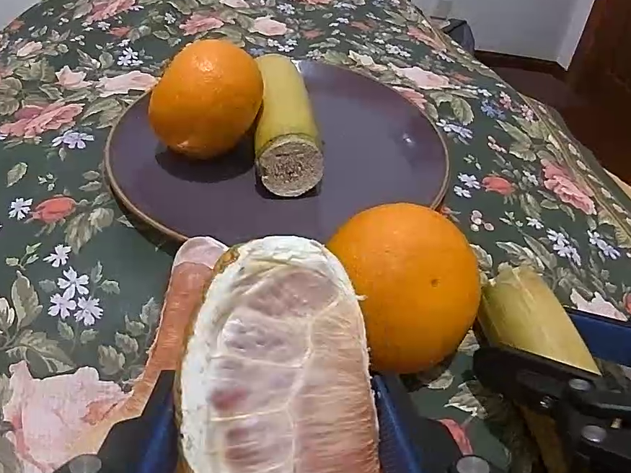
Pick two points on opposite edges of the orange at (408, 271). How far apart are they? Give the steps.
Physical span ≈ 5.9 cm
Edge pixels: (383, 204), (442, 360)
Span in pixels = √((442 − 383)² + (360 − 204)²) = 167 px
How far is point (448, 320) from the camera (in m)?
0.143
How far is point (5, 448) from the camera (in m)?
0.126
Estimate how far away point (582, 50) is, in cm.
165.7
